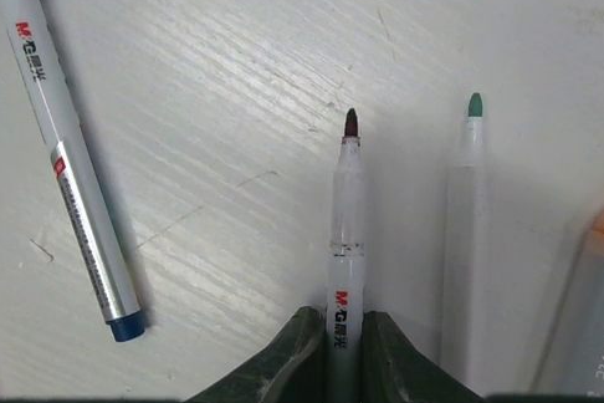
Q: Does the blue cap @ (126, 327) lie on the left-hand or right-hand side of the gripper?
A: left
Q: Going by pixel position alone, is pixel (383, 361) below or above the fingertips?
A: below
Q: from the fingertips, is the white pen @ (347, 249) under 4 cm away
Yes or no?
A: yes
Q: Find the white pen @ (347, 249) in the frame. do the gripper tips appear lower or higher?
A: lower
